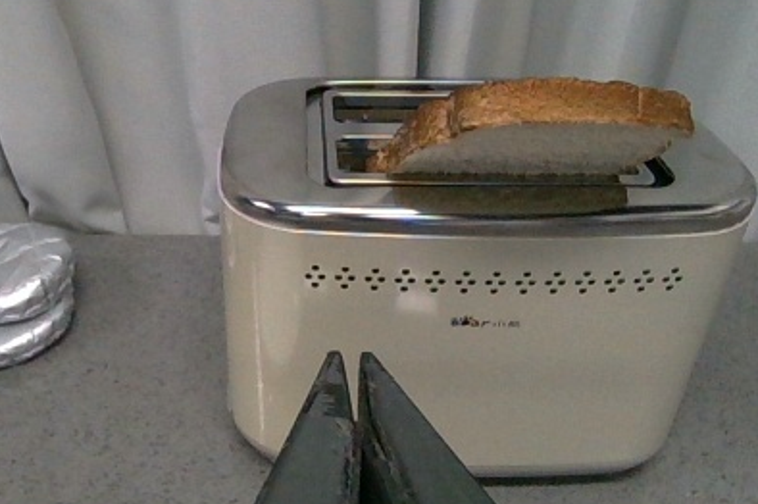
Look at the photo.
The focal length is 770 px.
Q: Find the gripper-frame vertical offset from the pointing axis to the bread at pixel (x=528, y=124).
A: 3.9 cm down
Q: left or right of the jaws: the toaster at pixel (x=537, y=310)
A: right
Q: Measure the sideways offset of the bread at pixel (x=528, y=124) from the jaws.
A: 8.1 cm right
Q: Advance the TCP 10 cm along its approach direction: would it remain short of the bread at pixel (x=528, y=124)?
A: yes
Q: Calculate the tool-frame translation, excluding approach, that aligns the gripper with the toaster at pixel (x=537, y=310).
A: 11.5 cm right / 14.9 cm down
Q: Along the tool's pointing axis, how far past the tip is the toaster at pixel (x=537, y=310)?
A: 20.1 cm
